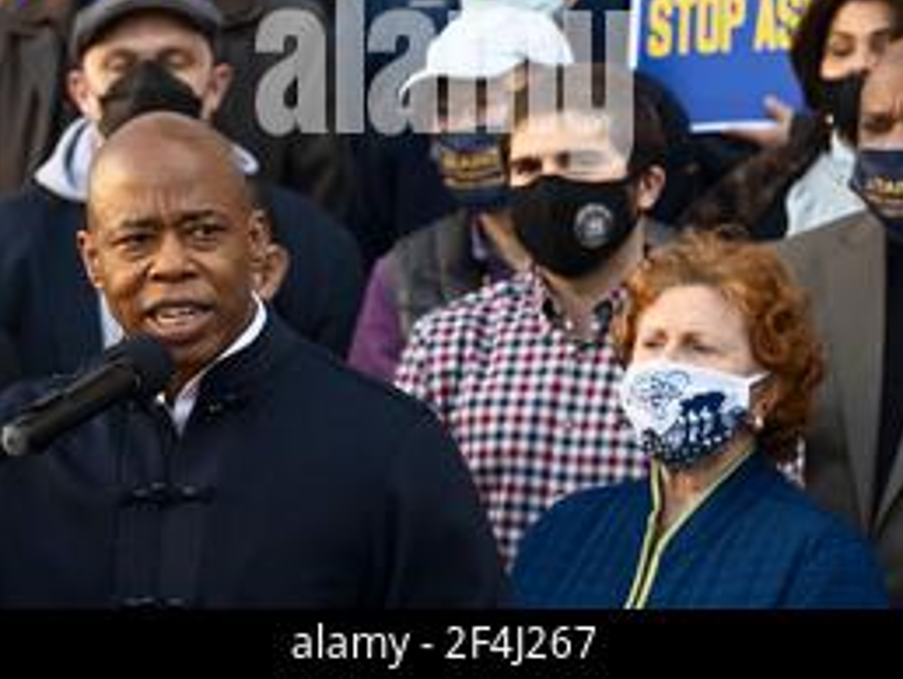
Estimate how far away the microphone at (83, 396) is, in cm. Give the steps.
Edge pixels: (0, 440), (171, 356)
Real size across the view ≈ 31.4 cm
Size in pixels = √((171 - 0)² + (440 - 356)²) = 191 px
Focal length ≈ 4740 px
Distance from the camera = focal length × real size / size in pixels = 4740 × 31.4 / 191 = 779.2 cm
